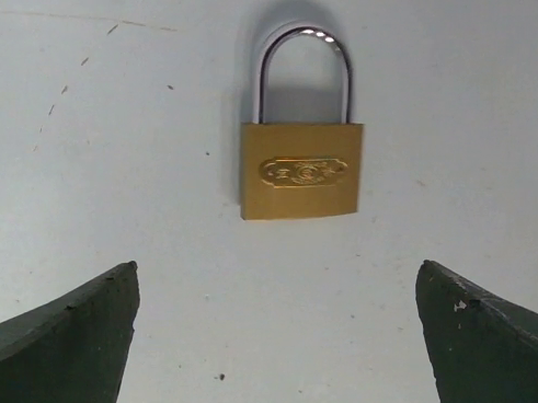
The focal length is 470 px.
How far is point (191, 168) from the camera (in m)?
0.241
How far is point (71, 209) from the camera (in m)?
0.227
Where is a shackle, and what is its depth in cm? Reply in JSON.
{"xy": [296, 29], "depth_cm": 23.9}
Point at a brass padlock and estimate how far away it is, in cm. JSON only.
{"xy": [302, 157], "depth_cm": 24.3}
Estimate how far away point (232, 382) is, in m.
0.285
